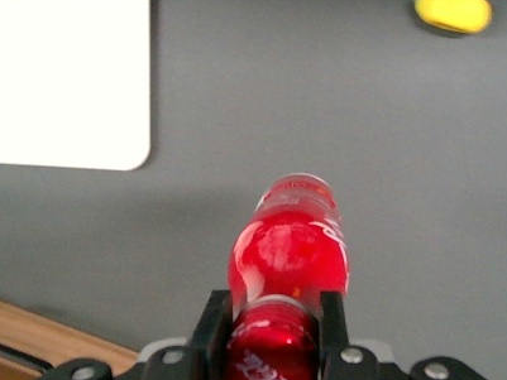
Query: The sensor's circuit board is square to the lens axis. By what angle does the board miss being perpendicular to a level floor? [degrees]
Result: 75 degrees
